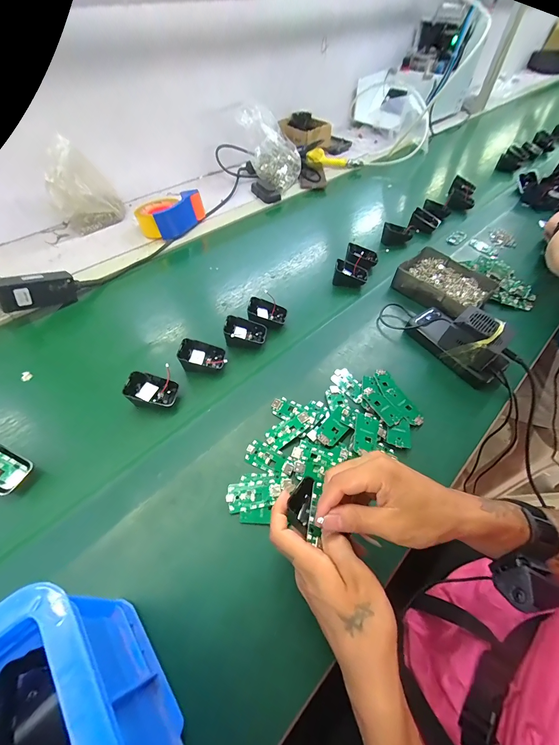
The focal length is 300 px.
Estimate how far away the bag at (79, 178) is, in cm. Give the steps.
Opposite edges: (53, 140), (121, 221)
True size ≈ 23.9 cm
Size in pixels = √((121 − 53)² + (221 − 140)²) = 106 px
Depth = focal length × true size / size in pixels = 300 × 23.9 / 106 = 67.6 cm
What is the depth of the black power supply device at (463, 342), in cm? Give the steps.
Opposite edges: (417, 315), (499, 379)
True size ≈ 16.7 cm
Size in pixels = √((499 − 417)² + (379 − 315)²) = 104 px
Depth = focal length × true size / size in pixels = 300 × 16.7 / 104 = 48.2 cm
